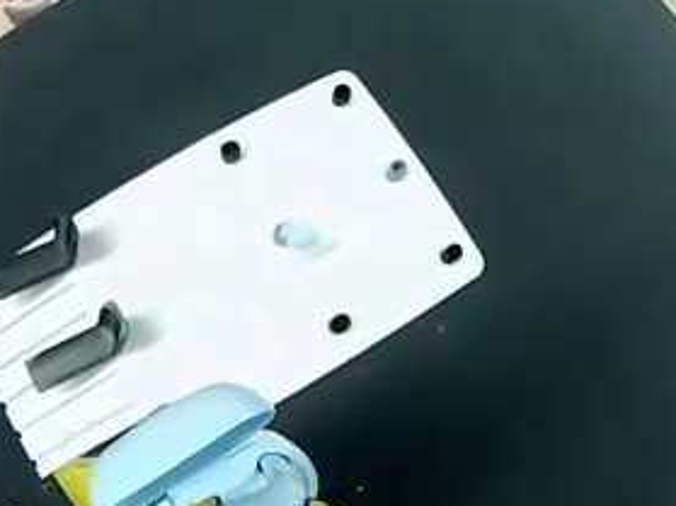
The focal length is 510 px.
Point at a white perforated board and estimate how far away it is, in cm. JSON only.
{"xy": [231, 301], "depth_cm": 29.1}
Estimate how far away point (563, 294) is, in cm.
29.8
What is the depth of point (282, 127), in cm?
30.4
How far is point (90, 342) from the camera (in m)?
0.261
